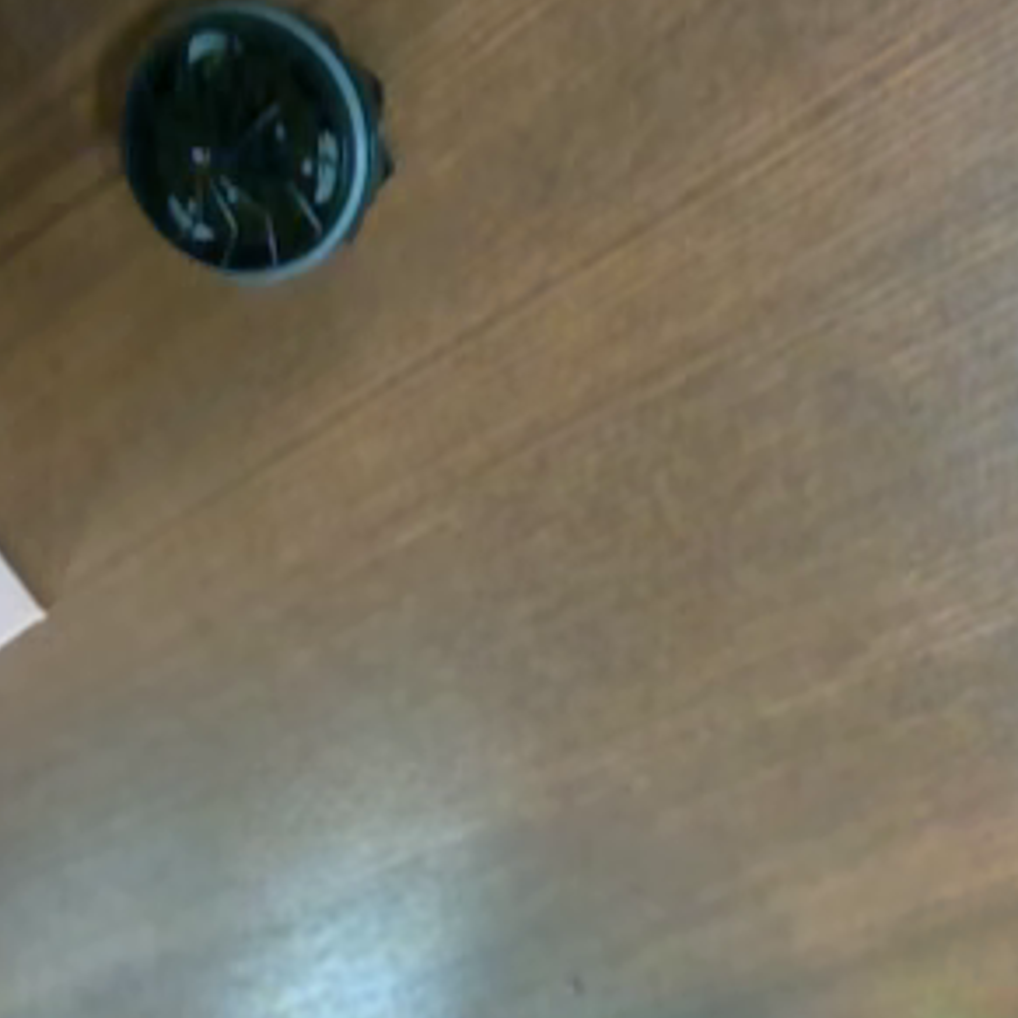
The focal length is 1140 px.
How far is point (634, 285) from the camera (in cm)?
23.4
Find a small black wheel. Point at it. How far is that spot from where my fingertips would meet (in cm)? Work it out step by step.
Where the fingertips would meet: at (449, 909), depth ≈ 9.5 cm
Small black wheel: at (257, 110), depth ≈ 21.9 cm
Forward = object depth - fingertip depth = 21.9 - 9.5 = 12.4 cm
Right of the fingertips ≈ -3.7 cm
Down from the fingertips ≈ -10.9 cm
Distance = √(forward² + right² + down²) = √(12.4² + (-3.7)² + (-10.9)²) = 16.9 cm
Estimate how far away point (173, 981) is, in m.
0.34
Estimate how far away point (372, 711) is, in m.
0.29
